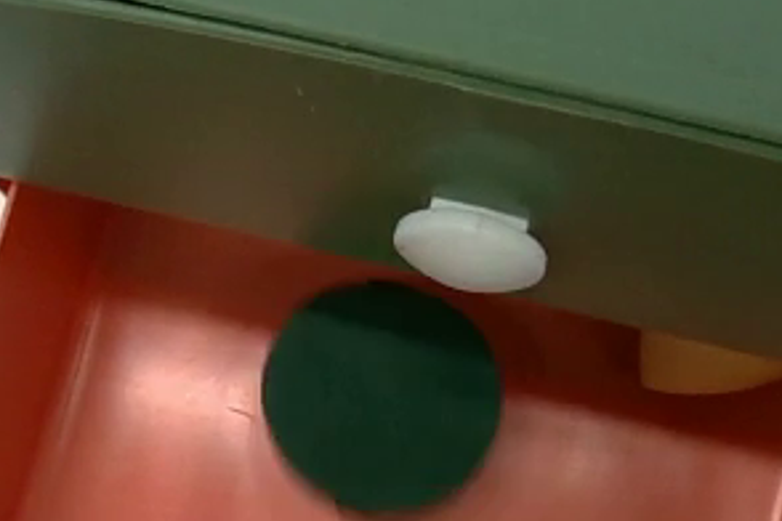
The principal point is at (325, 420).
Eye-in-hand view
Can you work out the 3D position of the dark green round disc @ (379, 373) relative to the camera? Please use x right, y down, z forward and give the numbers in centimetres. 1.2, -1.1, 24.4
